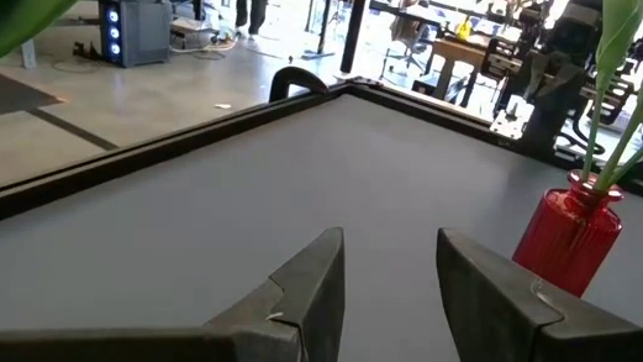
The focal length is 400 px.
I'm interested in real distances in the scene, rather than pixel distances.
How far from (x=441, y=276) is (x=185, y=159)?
0.40m

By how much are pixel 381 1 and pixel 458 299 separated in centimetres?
462.5

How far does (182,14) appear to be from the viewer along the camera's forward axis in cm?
438.2

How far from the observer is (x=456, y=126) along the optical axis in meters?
0.71

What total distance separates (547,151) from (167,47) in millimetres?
3409

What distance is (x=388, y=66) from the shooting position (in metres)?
4.33

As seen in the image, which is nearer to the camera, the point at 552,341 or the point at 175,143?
the point at 552,341

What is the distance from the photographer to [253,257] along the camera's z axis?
0.33 meters

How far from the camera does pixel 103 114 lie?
2386 millimetres

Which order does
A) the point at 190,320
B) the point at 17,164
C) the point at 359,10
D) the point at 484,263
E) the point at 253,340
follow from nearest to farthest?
the point at 253,340
the point at 484,263
the point at 190,320
the point at 17,164
the point at 359,10

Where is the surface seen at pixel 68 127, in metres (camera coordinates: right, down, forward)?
(-1.309, -0.276, 2.175)

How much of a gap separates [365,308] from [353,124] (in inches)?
15.48

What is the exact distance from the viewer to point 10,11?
5.54 inches

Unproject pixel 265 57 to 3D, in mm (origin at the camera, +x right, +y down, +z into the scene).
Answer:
(-572, -1290, 4226)

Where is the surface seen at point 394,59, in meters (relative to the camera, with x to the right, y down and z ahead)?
(0.814, -1.346, 4.389)

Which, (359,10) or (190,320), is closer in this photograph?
(190,320)

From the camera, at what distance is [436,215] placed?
1.429 ft

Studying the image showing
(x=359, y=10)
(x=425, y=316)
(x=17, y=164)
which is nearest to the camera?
(x=425, y=316)

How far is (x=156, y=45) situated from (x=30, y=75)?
0.94 m

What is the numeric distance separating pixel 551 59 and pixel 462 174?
18.5cm

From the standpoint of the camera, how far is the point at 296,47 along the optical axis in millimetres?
4799

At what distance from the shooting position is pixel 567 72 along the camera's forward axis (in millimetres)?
478

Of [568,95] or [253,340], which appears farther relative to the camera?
[568,95]
